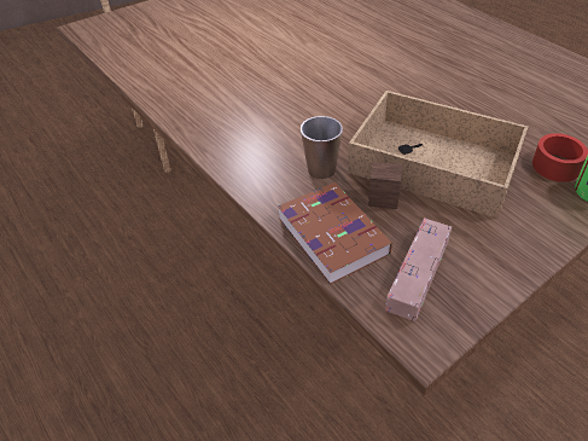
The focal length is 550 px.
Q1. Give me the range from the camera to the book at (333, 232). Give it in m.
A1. Looking through the camera, the book at (333, 232) is about 0.94 m away.

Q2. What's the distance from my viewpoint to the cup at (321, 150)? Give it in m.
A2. Along the camera's viewing axis, the cup at (321, 150) is 1.02 m out.

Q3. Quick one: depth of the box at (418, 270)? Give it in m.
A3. From the lens, the box at (418, 270) is about 0.87 m away.

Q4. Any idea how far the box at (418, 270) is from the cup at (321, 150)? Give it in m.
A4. Straight-line distance, the box at (418, 270) to the cup at (321, 150): 0.30 m.

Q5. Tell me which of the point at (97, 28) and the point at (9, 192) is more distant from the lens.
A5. Between the point at (9, 192) and the point at (97, 28), the one that lies farther from the camera is the point at (9, 192).

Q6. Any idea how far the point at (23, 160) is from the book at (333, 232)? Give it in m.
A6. Measured point to point, the point at (23, 160) and the book at (333, 232) are 2.07 m apart.

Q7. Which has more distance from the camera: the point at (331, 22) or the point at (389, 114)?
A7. Of the point at (389, 114) and the point at (331, 22), the one sitting further away is the point at (331, 22).

